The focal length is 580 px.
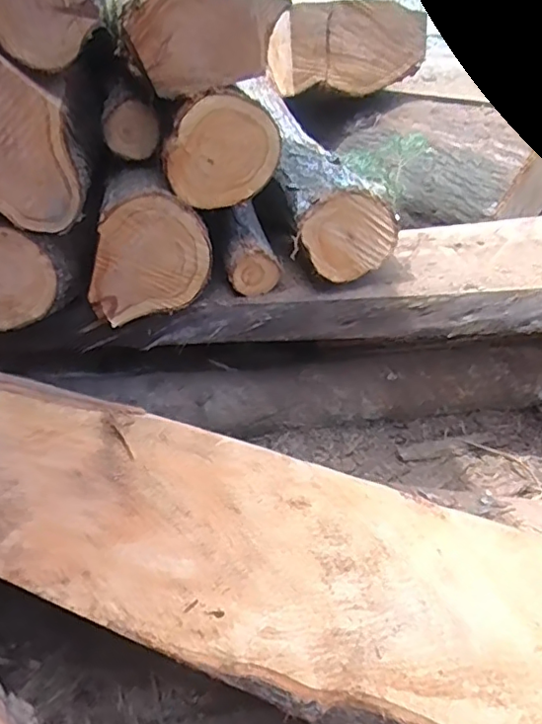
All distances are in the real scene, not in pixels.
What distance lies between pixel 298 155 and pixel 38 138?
1.757ft

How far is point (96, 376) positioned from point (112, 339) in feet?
0.684

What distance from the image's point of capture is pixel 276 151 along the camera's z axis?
110.3 cm

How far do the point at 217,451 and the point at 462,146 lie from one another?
1.068 m

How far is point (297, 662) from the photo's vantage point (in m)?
0.673

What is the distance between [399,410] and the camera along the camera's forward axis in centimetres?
141.1

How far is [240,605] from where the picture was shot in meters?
0.711

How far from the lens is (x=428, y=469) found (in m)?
1.311

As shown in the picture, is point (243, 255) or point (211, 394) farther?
point (211, 394)

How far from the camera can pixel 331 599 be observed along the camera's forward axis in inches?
27.18

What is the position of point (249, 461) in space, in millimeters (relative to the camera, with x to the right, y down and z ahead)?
(-29, 135, 790)

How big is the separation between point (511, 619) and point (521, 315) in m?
0.600

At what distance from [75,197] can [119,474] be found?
1.741 ft

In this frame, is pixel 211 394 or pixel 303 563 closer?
pixel 303 563

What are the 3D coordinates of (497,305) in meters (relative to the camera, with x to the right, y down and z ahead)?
(0.415, -0.104, 1.076)

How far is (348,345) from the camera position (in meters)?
1.450

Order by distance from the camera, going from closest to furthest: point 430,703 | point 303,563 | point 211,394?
point 430,703 < point 303,563 < point 211,394

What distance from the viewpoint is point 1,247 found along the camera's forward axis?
1068 mm

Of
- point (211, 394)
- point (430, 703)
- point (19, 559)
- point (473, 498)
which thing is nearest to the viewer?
point (430, 703)

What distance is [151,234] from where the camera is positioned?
110.7 cm

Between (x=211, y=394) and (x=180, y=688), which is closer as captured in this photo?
(x=180, y=688)

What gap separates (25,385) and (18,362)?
0.534 m

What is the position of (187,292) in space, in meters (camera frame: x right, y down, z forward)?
(-0.169, -0.140, 1.175)
